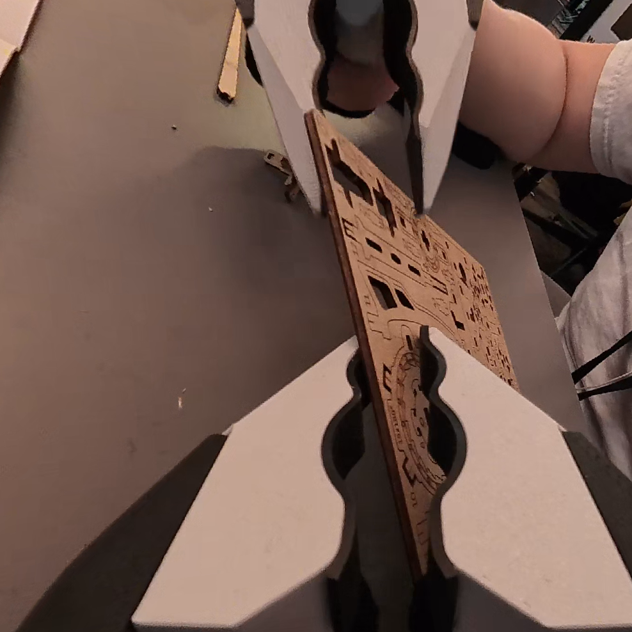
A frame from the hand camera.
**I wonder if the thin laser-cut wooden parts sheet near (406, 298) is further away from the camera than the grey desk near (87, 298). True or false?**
False.

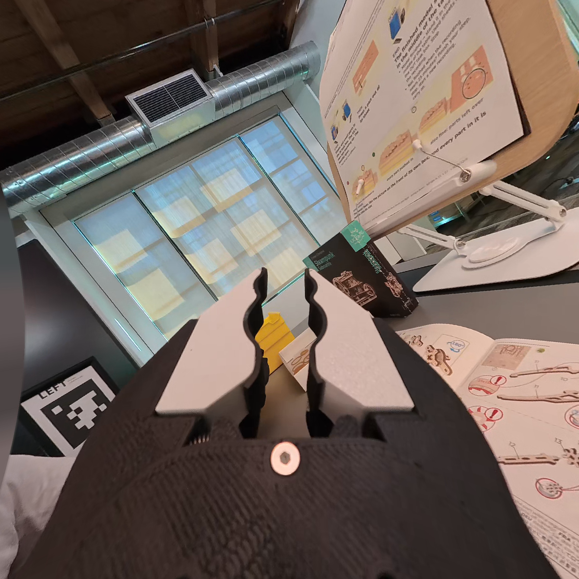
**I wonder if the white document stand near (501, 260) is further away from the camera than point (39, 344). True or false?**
False.

